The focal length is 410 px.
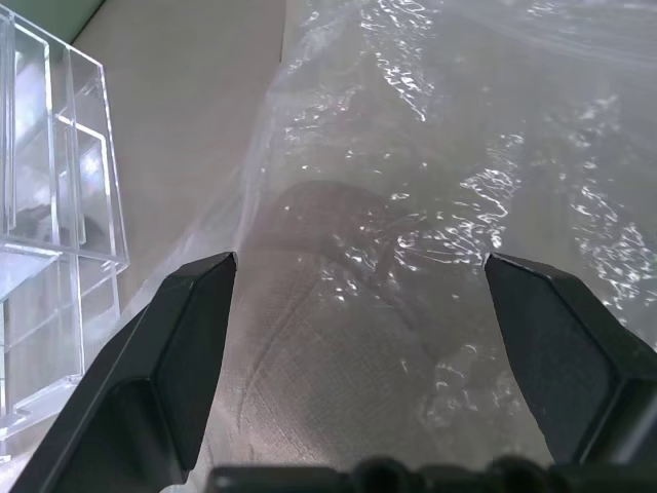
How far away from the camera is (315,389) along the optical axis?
0.332 ft

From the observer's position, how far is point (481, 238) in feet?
0.366

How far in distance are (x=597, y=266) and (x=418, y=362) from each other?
0.055 meters

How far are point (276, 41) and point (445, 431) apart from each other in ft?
0.587

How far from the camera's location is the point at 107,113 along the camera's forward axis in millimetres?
256

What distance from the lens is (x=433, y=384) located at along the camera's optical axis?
3.82 inches

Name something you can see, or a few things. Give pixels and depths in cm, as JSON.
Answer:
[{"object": "cap", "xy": [317, 339], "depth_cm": 10.5}]

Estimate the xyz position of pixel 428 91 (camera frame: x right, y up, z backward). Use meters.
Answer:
(0.033, 0.052, -0.136)

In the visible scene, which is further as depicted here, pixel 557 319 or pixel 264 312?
pixel 264 312

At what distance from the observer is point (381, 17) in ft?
0.505

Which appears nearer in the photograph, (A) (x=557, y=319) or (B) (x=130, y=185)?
(A) (x=557, y=319)

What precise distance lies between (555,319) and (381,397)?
44 mm

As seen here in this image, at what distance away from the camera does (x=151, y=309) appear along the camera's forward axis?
0.070 meters

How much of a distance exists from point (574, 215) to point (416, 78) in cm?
6.8

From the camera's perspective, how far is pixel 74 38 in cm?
31.2

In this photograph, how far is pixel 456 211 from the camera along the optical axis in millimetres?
116

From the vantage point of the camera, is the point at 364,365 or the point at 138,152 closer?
the point at 364,365

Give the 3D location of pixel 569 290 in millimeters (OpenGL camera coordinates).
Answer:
(44, -8, -74)
